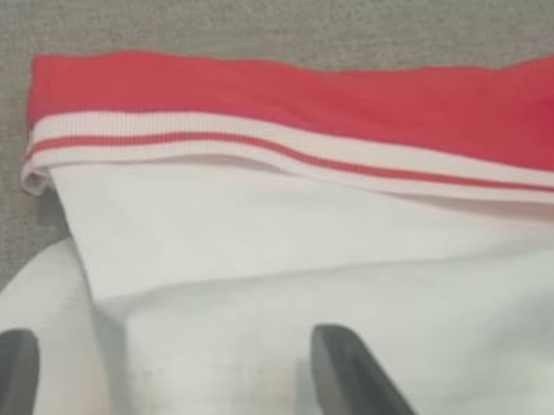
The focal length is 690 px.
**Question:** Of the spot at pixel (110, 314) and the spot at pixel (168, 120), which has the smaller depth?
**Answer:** spot at pixel (110, 314)

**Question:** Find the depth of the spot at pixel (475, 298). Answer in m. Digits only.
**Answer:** 0.147

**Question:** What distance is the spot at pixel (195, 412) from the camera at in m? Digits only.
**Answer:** 0.123

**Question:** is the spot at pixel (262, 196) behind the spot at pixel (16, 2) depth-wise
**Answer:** nope

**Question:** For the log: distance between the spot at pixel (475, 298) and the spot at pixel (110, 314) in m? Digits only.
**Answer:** 0.076

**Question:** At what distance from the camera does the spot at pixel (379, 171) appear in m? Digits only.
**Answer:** 0.180

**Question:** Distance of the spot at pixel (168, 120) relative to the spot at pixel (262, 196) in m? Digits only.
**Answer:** 0.031

